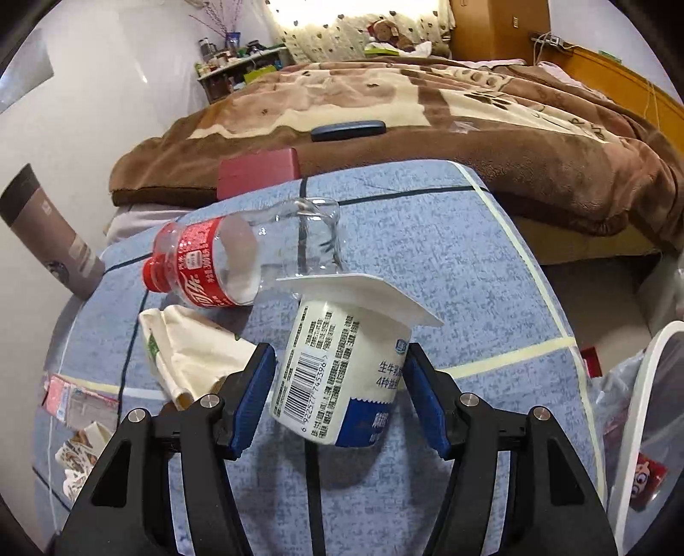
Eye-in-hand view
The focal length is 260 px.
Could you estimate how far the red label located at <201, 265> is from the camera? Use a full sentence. Looking through the camera, the red label located at <201, 265> is about 13.5 centimetres away.
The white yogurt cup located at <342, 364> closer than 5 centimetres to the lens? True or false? false
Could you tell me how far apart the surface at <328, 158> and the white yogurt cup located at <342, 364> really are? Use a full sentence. distance from the surface at <328, 158> to the white yogurt cup located at <342, 364> is roughly 36.7 centimetres
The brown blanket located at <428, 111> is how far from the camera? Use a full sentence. From the viewpoint of this photo, the brown blanket located at <428, 111> is 47.0 centimetres away.
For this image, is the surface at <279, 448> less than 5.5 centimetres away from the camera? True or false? false
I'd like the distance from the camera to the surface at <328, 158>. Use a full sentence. In this image, the depth of the surface at <328, 158> is roughly 37.9 centimetres.
